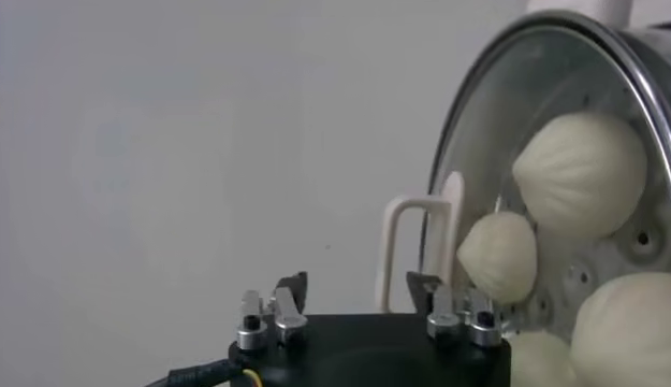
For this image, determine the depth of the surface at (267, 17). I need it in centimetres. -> 50.0 centimeters
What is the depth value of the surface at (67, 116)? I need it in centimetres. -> 50.7 centimeters
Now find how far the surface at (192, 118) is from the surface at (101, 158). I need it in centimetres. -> 14.7 centimeters
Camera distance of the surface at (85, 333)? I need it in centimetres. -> 54.1 centimeters
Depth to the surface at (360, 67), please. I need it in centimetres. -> 50.8 centimeters
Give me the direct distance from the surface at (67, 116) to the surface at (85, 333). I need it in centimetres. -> 32.8 centimeters
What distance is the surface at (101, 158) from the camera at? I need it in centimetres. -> 51.6 centimeters
